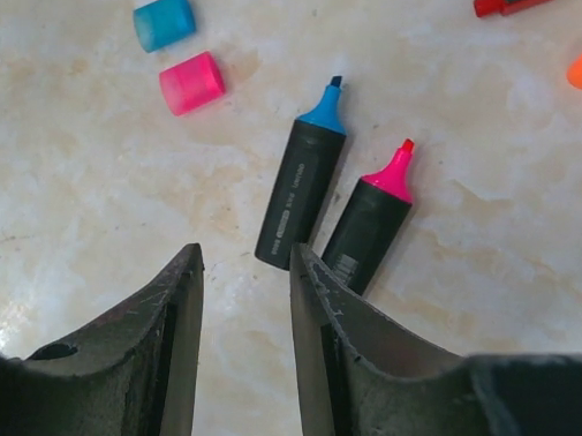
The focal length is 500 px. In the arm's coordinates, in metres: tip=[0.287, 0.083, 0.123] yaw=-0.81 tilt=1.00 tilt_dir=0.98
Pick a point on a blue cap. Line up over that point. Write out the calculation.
Blue cap: at (164, 19)
Where the gripper would land: (321, 246)
Error right in the picture: about -0.084 m
Error up in the picture: about 0.125 m
Picture right, in the arm's axes = (cos(yaw), sin(yaw)) = (cos(-0.81), sin(-0.81)) = (0.689, -0.724)
Picture up, in the arm's axes = (-sin(yaw), cos(yaw)) = (0.724, 0.689)
Move = error right * picture right + error up * picture up = -0.084 * (0.689, -0.724) + 0.125 * (0.724, 0.689) = (0.033, 0.147) m
Goal = tip + move = (0.287, 0.083) + (0.033, 0.147) = (0.320, 0.230) m
Distance to move = sqrt(0.033^2 + 0.147^2) = 0.151 m
Lined up already (within 0.02 m)? 0.151 >= 0.02, so no
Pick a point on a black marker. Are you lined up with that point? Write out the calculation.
Black marker: at (316, 140)
Where the gripper would land: (321, 246)
Error right in the picture: about 0.002 m
Error up in the picture: about 0.052 m
Picture right, in the arm's axes = (cos(yaw), sin(yaw)) = (cos(-0.81), sin(-0.81)) = (0.689, -0.724)
Picture up, in the arm's axes = (-sin(yaw), cos(yaw)) = (0.724, 0.689)
Move = error right * picture right + error up * picture up = 0.002 * (0.689, -0.724) + 0.052 * (0.724, 0.689) = (0.039, 0.034) m
Goal = tip + move = (0.287, 0.083) + (0.039, 0.034) = (0.326, 0.117) m
Distance to move = sqrt(0.039^2 + 0.034^2) = 0.052 m
Lined up (within 0.02 m)? 0.052 >= 0.02, so no
